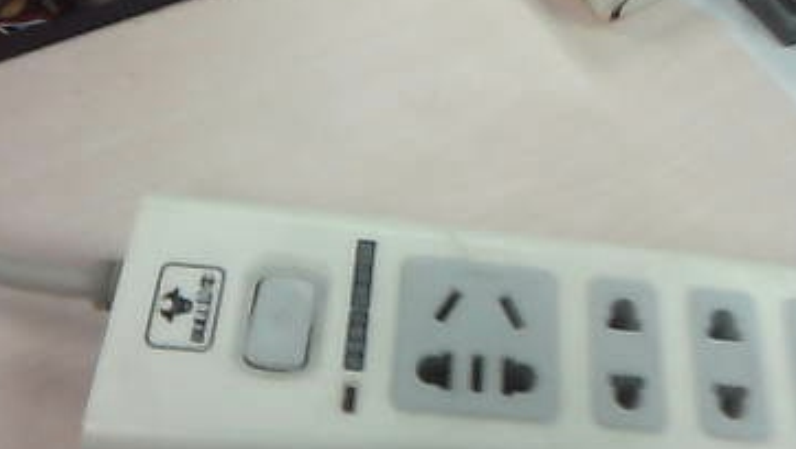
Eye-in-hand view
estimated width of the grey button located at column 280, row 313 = 1.3 cm
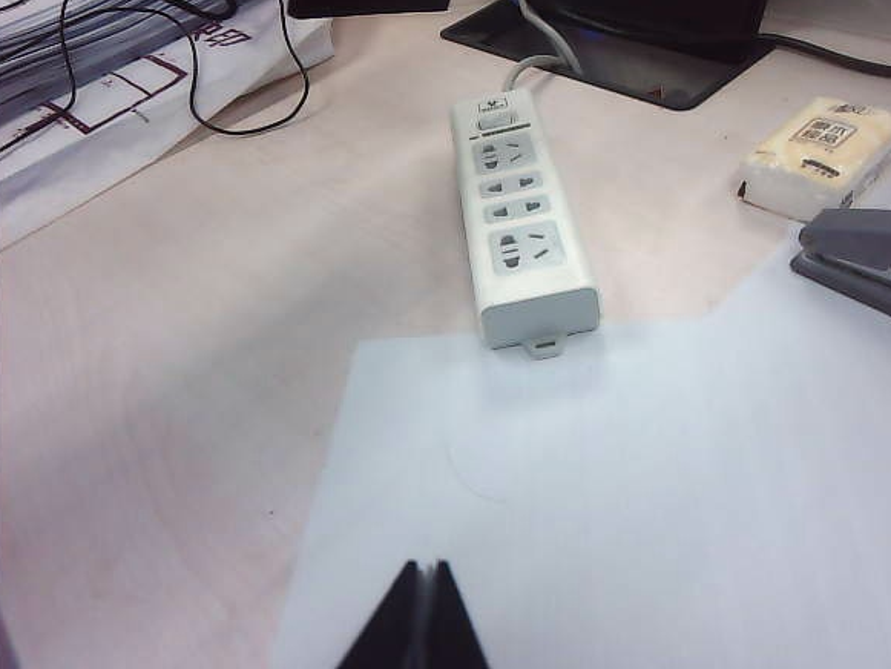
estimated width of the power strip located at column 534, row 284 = 5.2 cm
